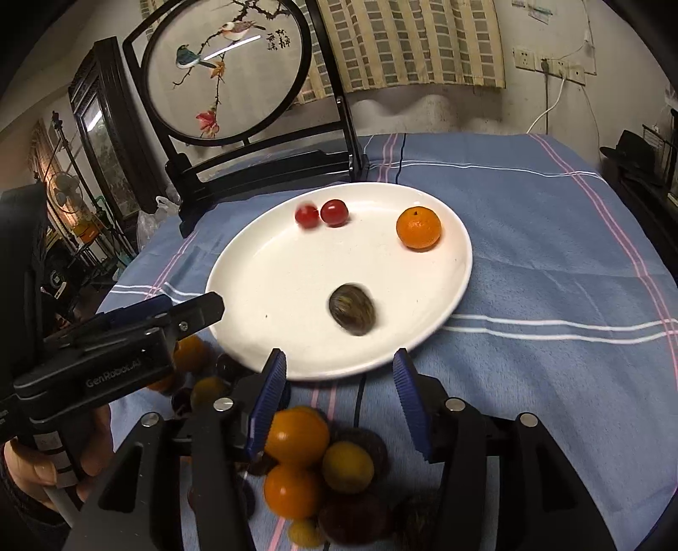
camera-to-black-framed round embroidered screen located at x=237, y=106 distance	31.5 cm.
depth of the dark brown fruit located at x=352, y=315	18.1 cm.
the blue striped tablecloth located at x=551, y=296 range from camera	17.7 cm.
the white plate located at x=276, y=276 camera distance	27.2 cm.
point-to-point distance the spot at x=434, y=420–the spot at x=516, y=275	19.6 cm.
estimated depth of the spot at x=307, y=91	71.5 cm.
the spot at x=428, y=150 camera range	42.3 cm.
